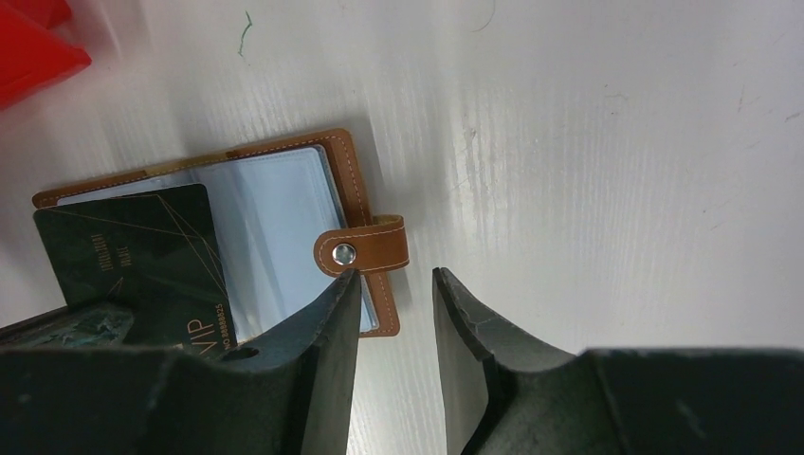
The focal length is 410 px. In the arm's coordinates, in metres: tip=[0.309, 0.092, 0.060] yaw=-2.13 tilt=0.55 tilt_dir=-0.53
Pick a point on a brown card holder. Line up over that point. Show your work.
Brown card holder: pixel (373, 234)
Where the gripper would land: (397, 249)
Offset right in the image ≈ -0.011 m
Offset up in the image ≈ 0.008 m
Image right, in the arm's axes = (cos(yaw), sin(yaw)) = (cos(-2.13), sin(-2.13)) = (-0.531, -0.848)
Image up, in the arm's axes = (-sin(yaw), cos(yaw)) = (0.848, -0.531)
Move = offset right × image right + offset up × image up = -0.011 × (-0.531, -0.848) + 0.008 × (0.848, -0.531) = (0.013, 0.005) m
Goal = tip + move = (0.309, 0.092) + (0.013, 0.005) = (0.322, 0.097) m
Distance to move = √(0.013² + 0.005²) = 0.014 m
Already lined up (within 0.02 m)? 0.014 < 0.02, so yes
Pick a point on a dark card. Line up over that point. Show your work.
Dark card: pixel (129, 244)
Where the gripper would land: (397, 249)
Offset right in the image ≈ -0.108 m
Offset up in the image ≈ 0.005 m
Image right, in the arm's axes = (cos(yaw), sin(yaw)) = (cos(-2.13), sin(-2.13)) = (-0.531, -0.848)
Image up, in the arm's axes = (-sin(yaw), cos(yaw)) = (0.848, -0.531)
Move = offset right × image right + offset up × image up = -0.108 × (-0.531, -0.848) + 0.005 × (0.848, -0.531) = (0.062, 0.089) m
Goal = tip + move = (0.309, 0.092) + (0.062, 0.089) = (0.371, 0.181) m
Distance to move = √(0.062² + 0.089²) = 0.108 m
Already lined up (within 0.02 m)? 0.108 ≥ 0.02, so no
